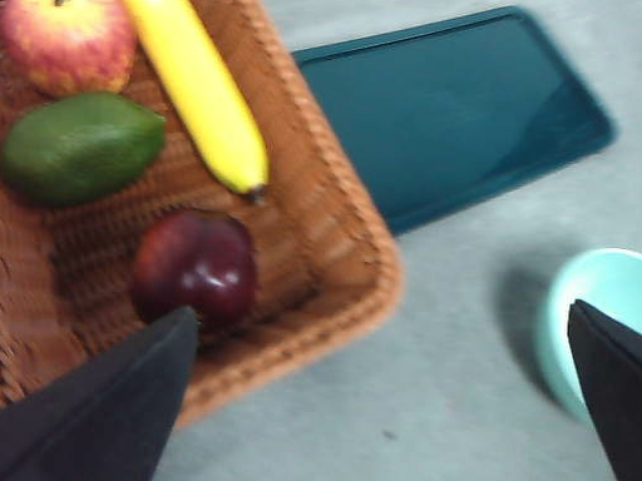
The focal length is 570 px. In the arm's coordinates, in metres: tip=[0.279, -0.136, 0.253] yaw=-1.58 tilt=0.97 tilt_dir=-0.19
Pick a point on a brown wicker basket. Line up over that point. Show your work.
Brown wicker basket: pixel (336, 219)
Going straight down, the gripper lands at: (282, 466)
Gap right in the picture ≈ 0.015 m
Gap up in the picture ≈ 0.123 m
Picture right, in the arm's axes = (cos(yaw), sin(yaw)) = (cos(-1.58), sin(-1.58)) = (-0.009, -1.000)
Picture up, in the arm's axes = (-sin(yaw), cos(yaw)) = (1.000, -0.009)
Move = gap right · picture right + gap up · picture up = 0.015 · (-0.009, -1.000) + 0.123 · (1.000, -0.009) = (0.123, -0.016) m
Target = tip + move = (0.279, -0.136) + (0.123, -0.016) = (0.402, -0.152) m
Length of the move = √(0.123² + (-0.016)²) = 0.124 m
Lined up before moving (within 0.02 m)? 0.124 ≥ 0.02, so no
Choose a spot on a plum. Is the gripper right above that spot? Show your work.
Plum: pixel (196, 264)
Going straight down, the gripper lands at: (282, 466)
Gap right in the picture ≈ -0.057 m
Gap up in the picture ≈ 0.080 m
Picture right, in the arm's axes = (cos(yaw), sin(yaw)) = (cos(-1.58), sin(-1.58)) = (-0.009, -1.000)
Picture up, in the arm's axes = (-sin(yaw), cos(yaw)) = (1.000, -0.009)
Move = gap right · picture right + gap up · picture up = -0.057 · (-0.009, -1.000) + 0.080 · (1.000, -0.009) = (0.081, 0.056) m
Target = tip + move = (0.279, -0.136) + (0.081, 0.056) = (0.360, -0.080) m
Length of the move = √(0.081² + 0.056²) = 0.098 m
Lined up (within 0.02 m)? 0.098 ≥ 0.02, so no
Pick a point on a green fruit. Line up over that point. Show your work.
Green fruit: pixel (80, 145)
Going straight down, the gripper lands at: (282, 466)
Gap right in the picture ≈ -0.125 m
Gap up in the picture ≈ 0.141 m
Picture right, in the arm's axes = (cos(yaw), sin(yaw)) = (cos(-1.58), sin(-1.58)) = (-0.009, -1.000)
Picture up, in the arm's axes = (-sin(yaw), cos(yaw)) = (1.000, -0.009)
Move = gap right · picture right + gap up · picture up = -0.125 · (-0.009, -1.000) + 0.141 · (1.000, -0.009) = (0.142, 0.124) m
Target = tip + move = (0.279, -0.136) + (0.142, 0.124) = (0.421, -0.012) m
Length of the move = √(0.142² + 0.124²) = 0.189 m
Lined up before moving (within 0.02 m)? 0.189 ≥ 0.02, so no
